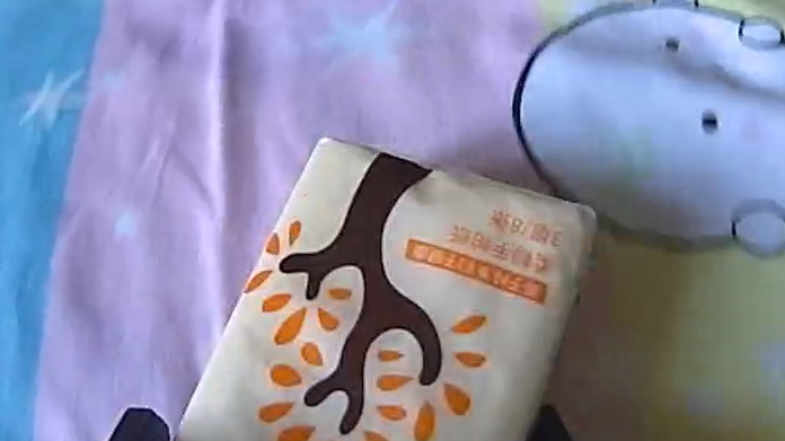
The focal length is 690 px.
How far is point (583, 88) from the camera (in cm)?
14.9
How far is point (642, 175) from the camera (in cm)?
13.7
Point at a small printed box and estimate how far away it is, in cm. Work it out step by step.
Position in the image: (373, 386)
Opposite edges: (233, 311), (526, 435)
Span in pixels = √((526 − 233)² + (435 − 311)²) = 318 px
Actual span ≈ 4.9 cm
Distance = focal length × actual span / span in pixels = 690 × 4.9 / 318 = 10.6 cm
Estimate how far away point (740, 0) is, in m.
0.156
